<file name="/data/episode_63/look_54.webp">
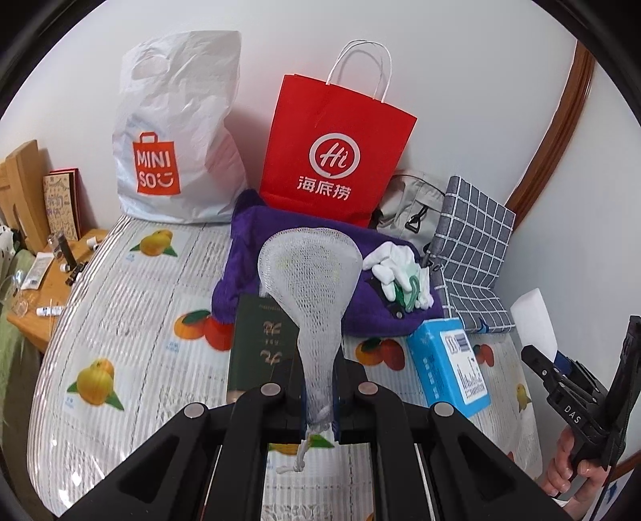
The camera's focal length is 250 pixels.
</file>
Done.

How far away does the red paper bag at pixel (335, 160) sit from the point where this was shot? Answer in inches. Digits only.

15.1

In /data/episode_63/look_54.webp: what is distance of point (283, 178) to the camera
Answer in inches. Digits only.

16.1

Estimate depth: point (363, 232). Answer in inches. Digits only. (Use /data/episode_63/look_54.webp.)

18.5

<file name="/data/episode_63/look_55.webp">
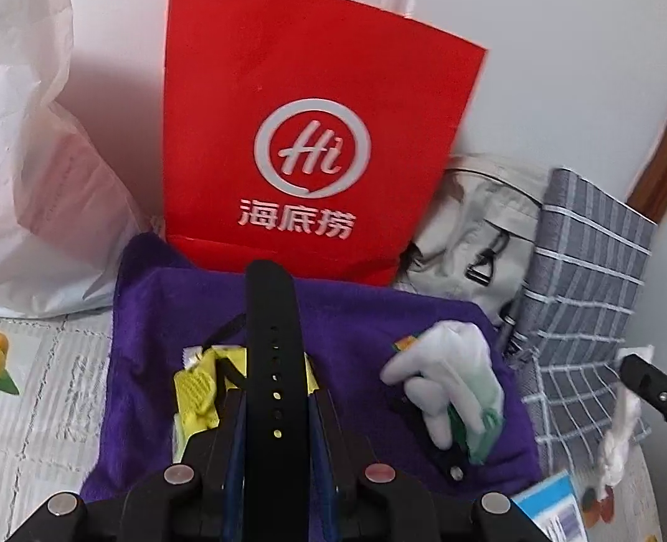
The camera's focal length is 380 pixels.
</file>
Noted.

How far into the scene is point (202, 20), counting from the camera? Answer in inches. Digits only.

7.8

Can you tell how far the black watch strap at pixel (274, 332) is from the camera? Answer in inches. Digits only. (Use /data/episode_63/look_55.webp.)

5.1

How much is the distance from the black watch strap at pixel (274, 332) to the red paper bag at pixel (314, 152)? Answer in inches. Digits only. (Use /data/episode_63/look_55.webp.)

7.3

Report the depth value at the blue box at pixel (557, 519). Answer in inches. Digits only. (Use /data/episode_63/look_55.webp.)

8.5

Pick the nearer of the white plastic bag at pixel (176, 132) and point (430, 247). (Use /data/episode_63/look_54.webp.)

white plastic bag at pixel (176, 132)

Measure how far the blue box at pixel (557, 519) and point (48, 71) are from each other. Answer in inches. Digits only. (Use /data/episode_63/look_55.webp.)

18.2

